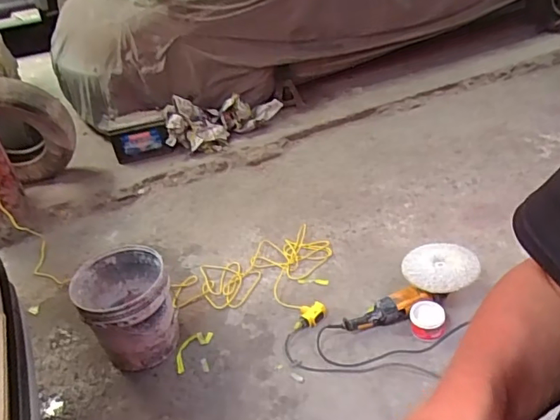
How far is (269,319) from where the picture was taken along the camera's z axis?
1.744 meters

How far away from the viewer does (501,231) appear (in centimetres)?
192.6

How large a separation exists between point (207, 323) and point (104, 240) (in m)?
0.687

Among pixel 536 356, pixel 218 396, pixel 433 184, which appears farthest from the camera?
pixel 433 184

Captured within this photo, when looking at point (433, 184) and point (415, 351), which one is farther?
point (433, 184)

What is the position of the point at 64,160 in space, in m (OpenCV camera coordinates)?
(-1.014, -0.234, 2.385)

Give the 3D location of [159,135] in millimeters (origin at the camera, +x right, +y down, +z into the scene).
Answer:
(-594, -367, 2499)

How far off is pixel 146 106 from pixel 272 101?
0.663 metres

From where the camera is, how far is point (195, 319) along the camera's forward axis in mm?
1788

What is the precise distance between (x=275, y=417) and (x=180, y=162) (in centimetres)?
141.4

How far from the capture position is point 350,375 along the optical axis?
155.3 centimetres

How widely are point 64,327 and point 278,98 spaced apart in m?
1.662

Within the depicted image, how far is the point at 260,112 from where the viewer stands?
271.5cm

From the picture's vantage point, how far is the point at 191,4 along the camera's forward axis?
2.432 meters

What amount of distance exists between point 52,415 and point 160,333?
39.2 cm

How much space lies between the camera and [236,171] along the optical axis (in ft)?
8.276

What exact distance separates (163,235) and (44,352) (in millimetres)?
676

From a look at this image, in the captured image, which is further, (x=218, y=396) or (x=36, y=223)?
(x=36, y=223)

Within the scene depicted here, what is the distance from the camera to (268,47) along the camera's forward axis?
2.779 metres

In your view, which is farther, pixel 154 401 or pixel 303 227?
pixel 303 227

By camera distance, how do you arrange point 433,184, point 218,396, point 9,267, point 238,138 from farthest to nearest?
point 238,138 → point 433,184 → point 9,267 → point 218,396

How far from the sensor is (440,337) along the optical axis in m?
1.587

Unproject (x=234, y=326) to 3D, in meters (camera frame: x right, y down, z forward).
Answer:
(-0.158, 0.401, 1.750)
